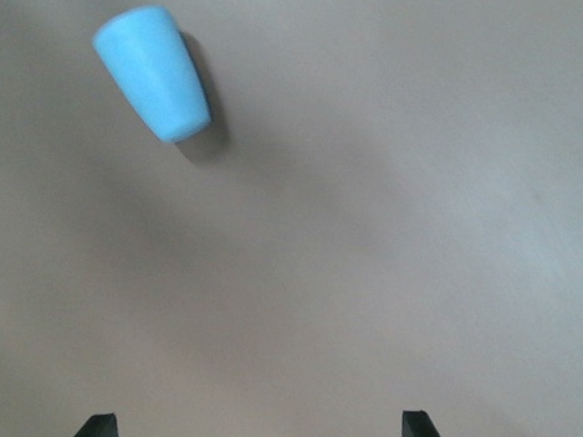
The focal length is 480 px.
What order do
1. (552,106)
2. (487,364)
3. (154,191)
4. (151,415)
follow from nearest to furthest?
1. (552,106)
2. (487,364)
3. (154,191)
4. (151,415)

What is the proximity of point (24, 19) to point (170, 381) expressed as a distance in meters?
0.425

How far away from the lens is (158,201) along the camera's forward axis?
1.686 feet

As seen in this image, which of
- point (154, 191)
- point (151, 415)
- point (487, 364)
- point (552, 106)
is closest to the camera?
point (552, 106)

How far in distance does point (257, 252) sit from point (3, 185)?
1.029 ft

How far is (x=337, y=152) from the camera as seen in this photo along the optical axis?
46.5 cm

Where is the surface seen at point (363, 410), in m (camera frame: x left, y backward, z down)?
(-0.075, -0.491, 0.201)

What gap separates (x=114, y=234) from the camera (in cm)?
53.1

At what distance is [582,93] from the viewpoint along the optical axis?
412mm

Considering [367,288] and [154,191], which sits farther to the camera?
[154,191]

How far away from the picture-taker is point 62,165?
535mm

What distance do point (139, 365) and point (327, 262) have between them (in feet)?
0.832

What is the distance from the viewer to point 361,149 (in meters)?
0.460

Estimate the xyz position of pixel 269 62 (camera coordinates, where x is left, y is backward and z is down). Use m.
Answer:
(0.021, -0.470, -0.149)

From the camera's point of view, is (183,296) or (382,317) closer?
(382,317)

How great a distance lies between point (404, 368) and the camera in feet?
1.562

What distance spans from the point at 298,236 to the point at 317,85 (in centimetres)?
14.7

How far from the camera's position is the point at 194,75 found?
18.30 inches

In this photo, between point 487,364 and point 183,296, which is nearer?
point 487,364

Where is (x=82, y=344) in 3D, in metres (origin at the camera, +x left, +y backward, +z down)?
(0.247, -0.559, 0.149)

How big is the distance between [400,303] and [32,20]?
0.484 meters

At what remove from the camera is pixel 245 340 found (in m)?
0.511

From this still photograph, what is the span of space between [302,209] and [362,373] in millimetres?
179
